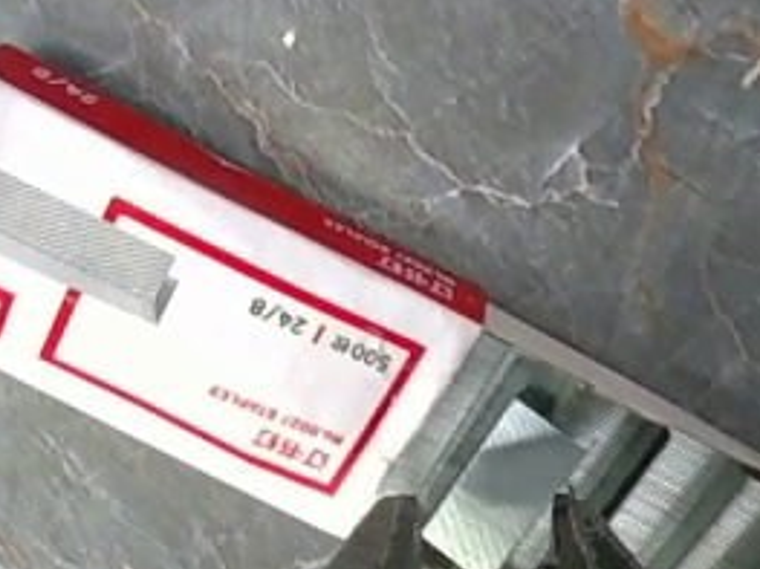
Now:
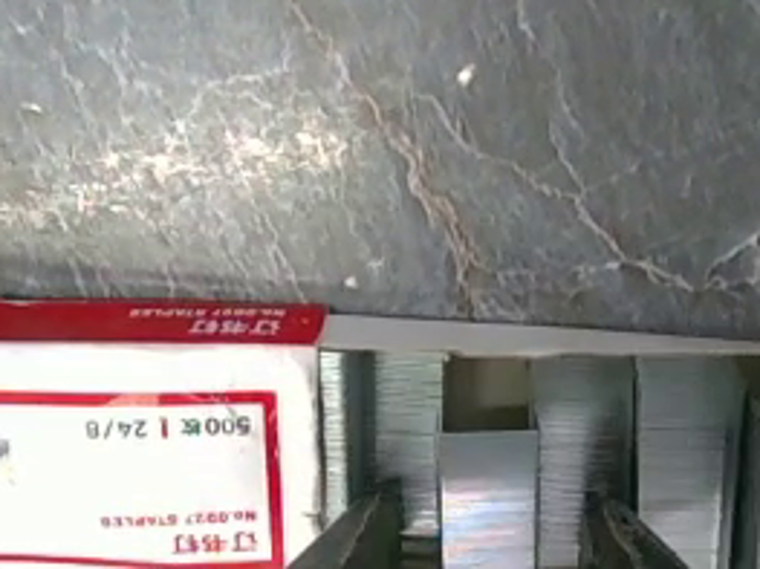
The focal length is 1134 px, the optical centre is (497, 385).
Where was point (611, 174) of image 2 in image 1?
[434, 109]
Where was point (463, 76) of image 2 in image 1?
[288, 39]
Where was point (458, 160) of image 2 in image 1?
[297, 116]
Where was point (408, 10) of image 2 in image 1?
out of view
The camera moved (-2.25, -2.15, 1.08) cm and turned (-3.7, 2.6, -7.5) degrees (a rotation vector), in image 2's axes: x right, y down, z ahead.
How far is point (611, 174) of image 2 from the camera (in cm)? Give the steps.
Same point in image 1: (434, 109)
Lens distortion: small
Corrected for the turn = (434, 109) rotated by (3.7, -2.6, 7.5) degrees = (423, 20)
Parallax in x = 423 - 611 = -188 px
Pixels from centre = 423 - 497 = -74 px
Depth = (focal length · move right - pixels from centre · move ahead) / parallax = (1134 · (-2.25) - (-74) · 1.08) / (-188) = (-2551.5 - (-79.92)) / (-188) = -2471.58 / (-188) = 13.1 cm
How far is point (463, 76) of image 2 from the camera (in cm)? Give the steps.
Same point in image 1: (288, 39)
Lens distortion: small
Corrected for the turn = (288, 39) rotated by (3.7, -2.6, 7.5) degrees = (283, -75)
Parallax in x = 283 - 463 = -180 px
Pixels from centre = 283 - 497 = -214 px
Depth = (focal length · move right - pixels from centre · move ahead) / parallax = (1134 · (-2.25) - (-214) · 1.08) / (-180) = (-2551.5 - (-231.12)) / (-180) = -2320.38 / (-180) = 12.9 cm
